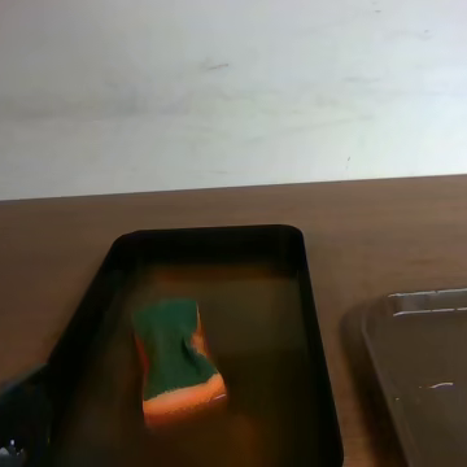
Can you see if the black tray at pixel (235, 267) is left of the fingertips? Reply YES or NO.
YES
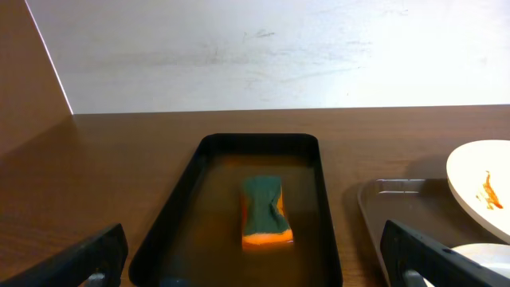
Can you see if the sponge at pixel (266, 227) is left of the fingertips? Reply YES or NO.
NO
